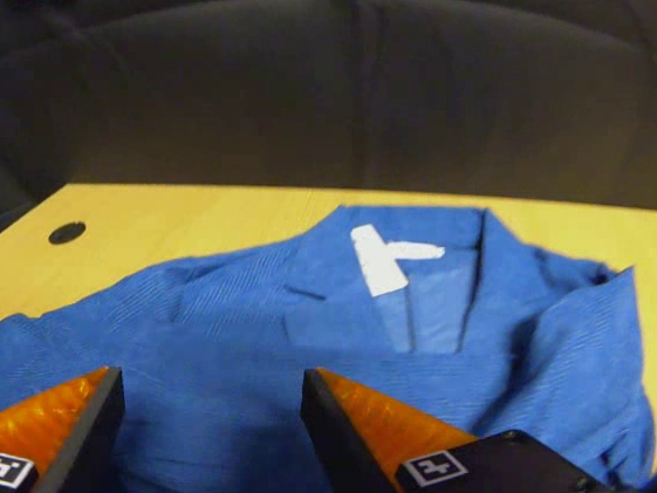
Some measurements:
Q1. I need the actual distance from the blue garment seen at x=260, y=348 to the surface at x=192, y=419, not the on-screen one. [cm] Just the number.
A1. 7.3

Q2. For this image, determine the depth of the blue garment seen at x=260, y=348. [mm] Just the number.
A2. 241

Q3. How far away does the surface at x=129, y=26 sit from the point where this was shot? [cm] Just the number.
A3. 29.5

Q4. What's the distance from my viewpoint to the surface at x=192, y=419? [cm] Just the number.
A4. 18.5

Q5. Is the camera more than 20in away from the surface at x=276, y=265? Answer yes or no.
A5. no

